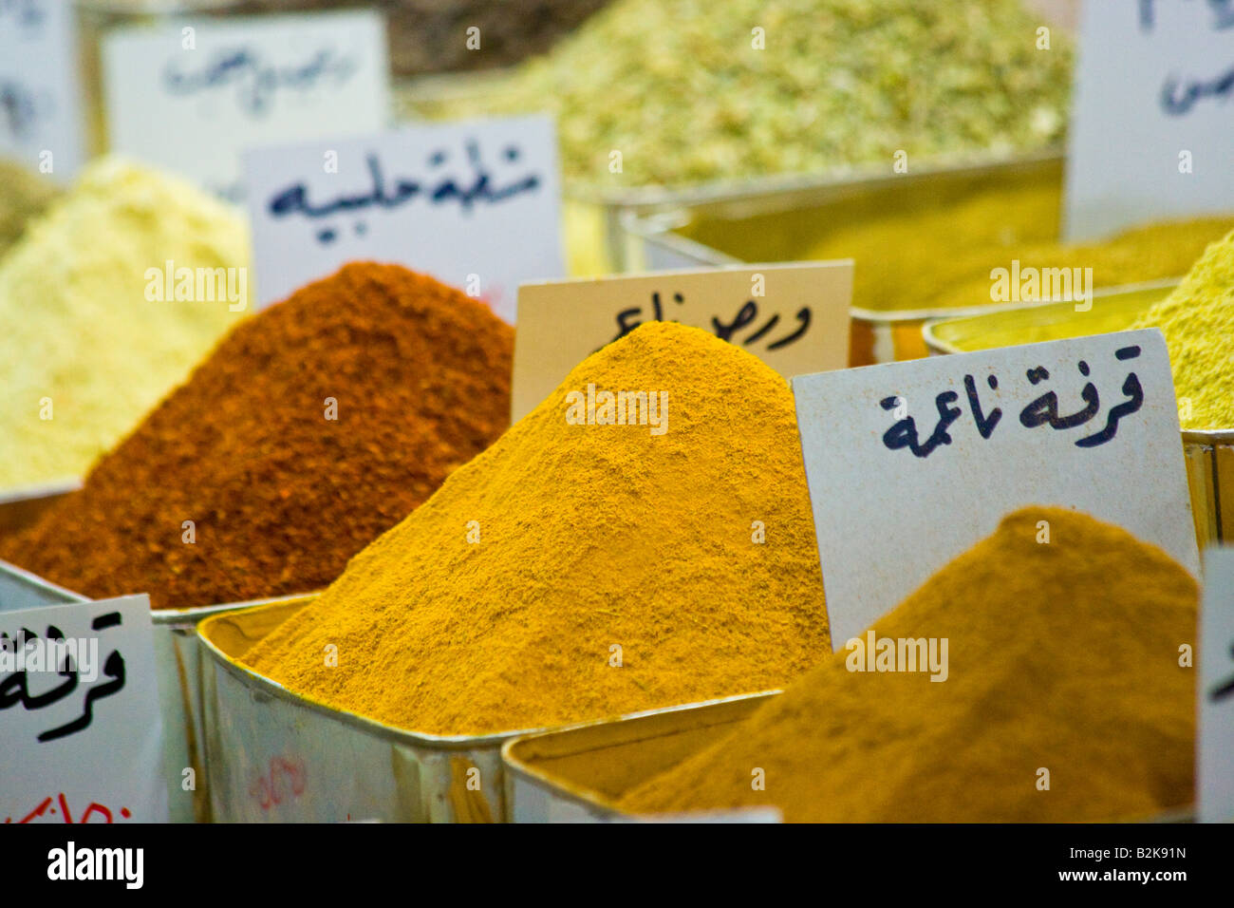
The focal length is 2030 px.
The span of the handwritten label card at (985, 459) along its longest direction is 159 mm.
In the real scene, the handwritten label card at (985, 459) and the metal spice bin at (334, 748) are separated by 296 mm, point to point.
